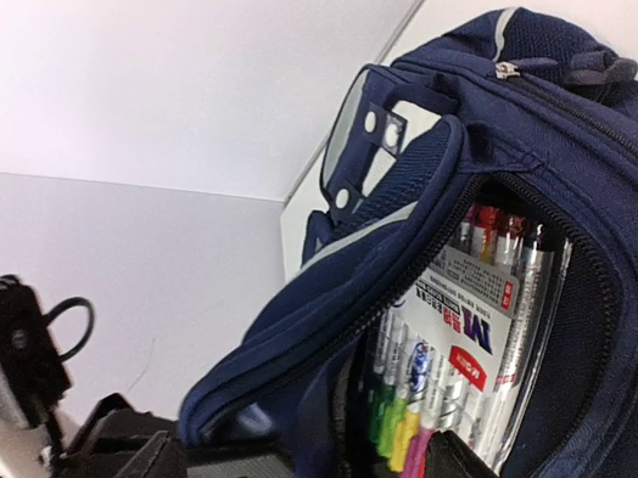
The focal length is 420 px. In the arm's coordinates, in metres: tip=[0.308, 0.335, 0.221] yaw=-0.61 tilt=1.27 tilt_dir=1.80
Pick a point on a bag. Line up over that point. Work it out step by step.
Bag: pixel (549, 125)
Going straight down, the gripper lands at: (540, 406)
Offset right in the picture: about 0.018 m
Offset up in the picture: about 0.100 m
Picture right, in the arm's axes = (cos(yaw), sin(yaw)) = (cos(-0.61), sin(-0.61)) = (0.820, -0.573)
Picture up, in the arm's axes = (-sin(yaw), cos(yaw)) = (0.573, 0.820)
Move = offset right * picture right + offset up * picture up = 0.018 * (0.820, -0.573) + 0.100 * (0.573, 0.820) = (0.072, 0.072) m
New position = tip + move = (0.308, 0.335) + (0.072, 0.072) = (0.380, 0.407) m
Length of the move = sqrt(0.072^2 + 0.072^2) = 0.102 m
Lined up already (within 0.02 m)? 0.102 >= 0.02, so no
